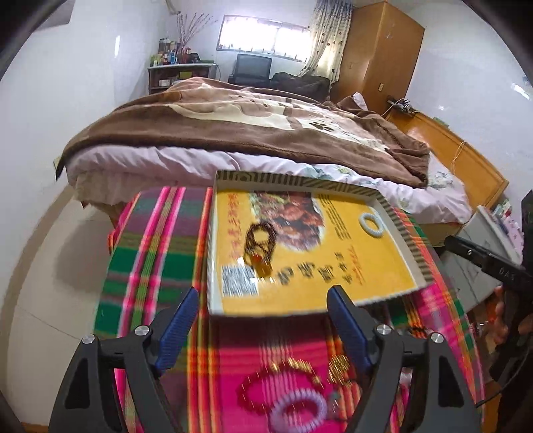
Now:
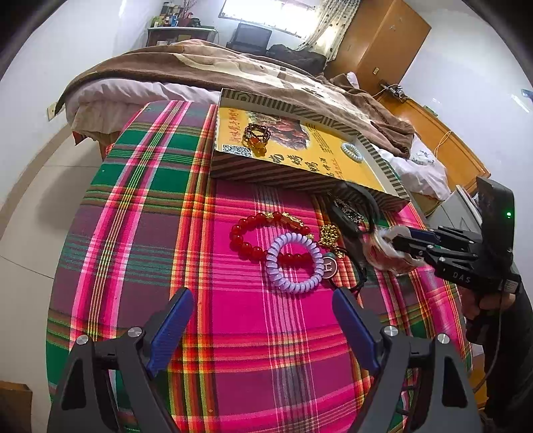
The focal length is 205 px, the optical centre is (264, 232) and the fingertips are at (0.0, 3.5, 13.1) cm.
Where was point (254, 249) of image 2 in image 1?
[260, 406]
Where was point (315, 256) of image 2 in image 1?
[319, 404]
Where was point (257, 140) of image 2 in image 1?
[260, 259]
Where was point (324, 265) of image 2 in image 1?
[329, 408]
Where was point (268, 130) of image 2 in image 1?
[274, 226]
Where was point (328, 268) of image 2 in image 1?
[334, 409]
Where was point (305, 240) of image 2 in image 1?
[309, 397]
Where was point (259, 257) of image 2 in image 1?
[265, 411]
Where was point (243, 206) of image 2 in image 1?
[247, 357]
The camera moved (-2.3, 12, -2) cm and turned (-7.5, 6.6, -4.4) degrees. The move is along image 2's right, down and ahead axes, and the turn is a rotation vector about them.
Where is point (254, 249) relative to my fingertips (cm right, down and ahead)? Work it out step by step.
In image 1: (260, 406)
Lens distortion: too large to triangulate
Depth: about 16.8 cm
Right of the camera = (x - centre x) * depth / focal length = (254 - 264) * 16.8 / 205 = -0.8 cm
Down from the camera = (y - centre y) * depth / focal length = (249 - 232) * 16.8 / 205 = 1.4 cm
From the fingertips = (right, down, depth) - fingertips = (-0.8, 1.4, 16.8) - (0.0, 3.5, 13.1) = (-0.8, -2.1, 3.7) cm
Between the fingers? no
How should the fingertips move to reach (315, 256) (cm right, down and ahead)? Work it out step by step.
In image 1: (319, 404)
Lens distortion: too large to triangulate
Depth: about 17.6 cm
Right of the camera = (x - centre x) * depth / focal length = (315 - 264) * 17.6 / 205 = 4.4 cm
Down from the camera = (y - centre y) * depth / focal length = (256 - 232) * 17.6 / 205 = 2.1 cm
From the fingertips = (right, down, depth) - fingertips = (4.4, 2.1, 17.6) - (0.0, 3.5, 13.1) = (4.4, -1.4, 4.5) cm
Between the fingers? no
